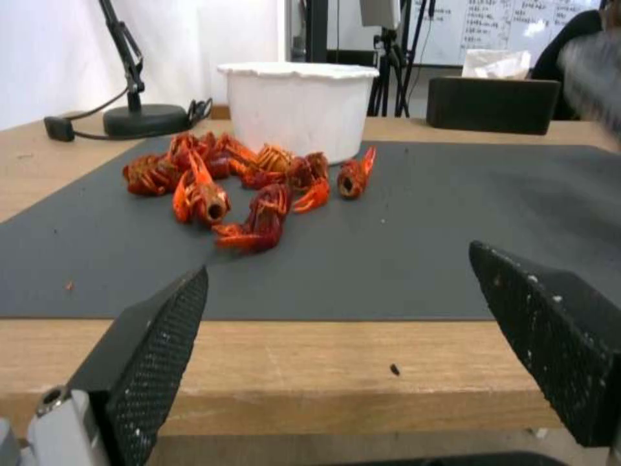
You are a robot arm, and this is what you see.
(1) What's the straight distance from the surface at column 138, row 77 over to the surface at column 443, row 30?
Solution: 2289mm
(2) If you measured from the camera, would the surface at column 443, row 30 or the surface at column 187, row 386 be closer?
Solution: the surface at column 187, row 386
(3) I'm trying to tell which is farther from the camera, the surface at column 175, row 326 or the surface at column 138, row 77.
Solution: the surface at column 138, row 77
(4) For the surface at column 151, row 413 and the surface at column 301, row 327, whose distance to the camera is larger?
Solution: the surface at column 301, row 327
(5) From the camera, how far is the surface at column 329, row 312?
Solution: 193mm
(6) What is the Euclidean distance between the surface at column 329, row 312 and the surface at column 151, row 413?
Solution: 124mm
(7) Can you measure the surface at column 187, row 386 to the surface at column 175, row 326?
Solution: 67mm
